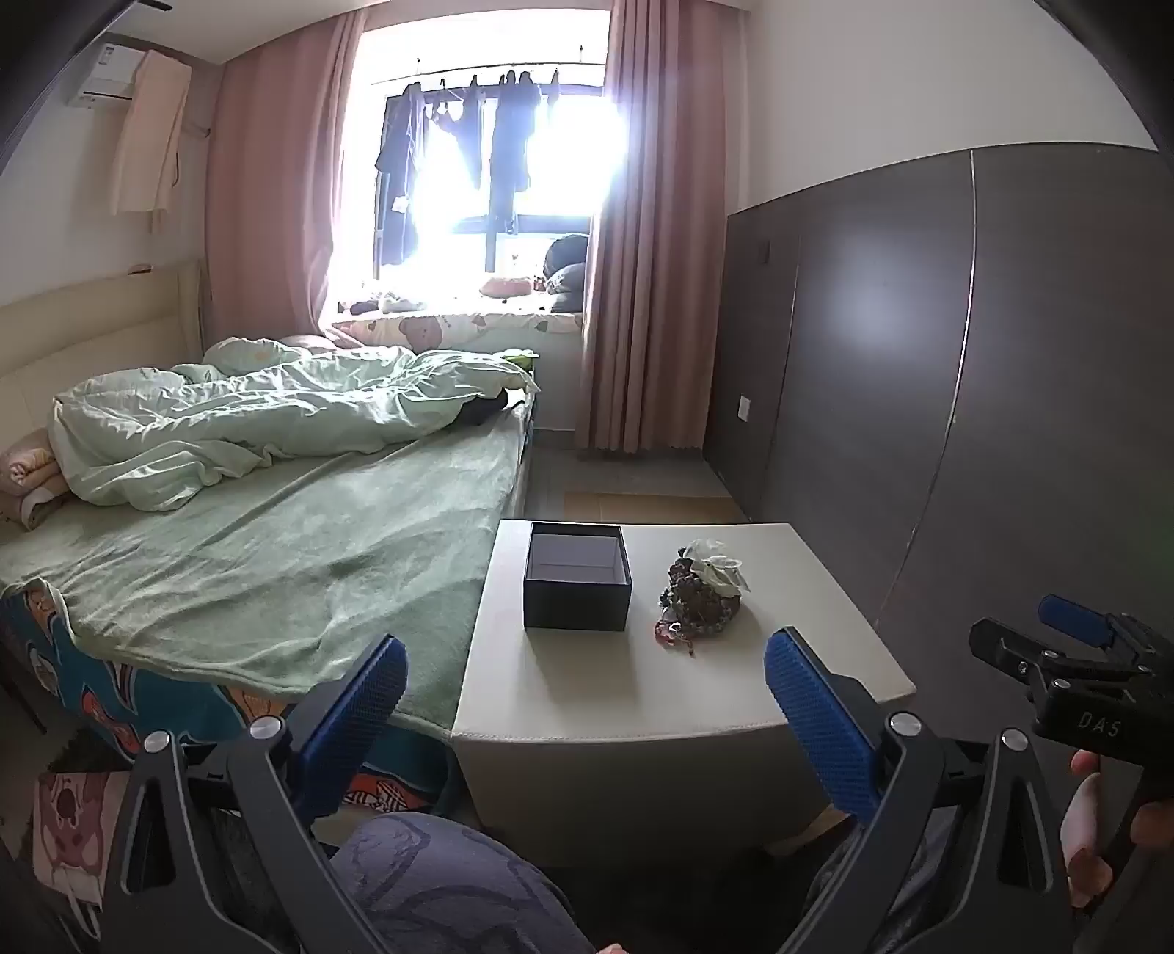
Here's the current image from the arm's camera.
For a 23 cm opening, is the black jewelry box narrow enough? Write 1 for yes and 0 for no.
1

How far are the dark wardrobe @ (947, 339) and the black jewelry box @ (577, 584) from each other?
around 82.6 cm

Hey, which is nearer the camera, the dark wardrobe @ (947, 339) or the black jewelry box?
the black jewelry box

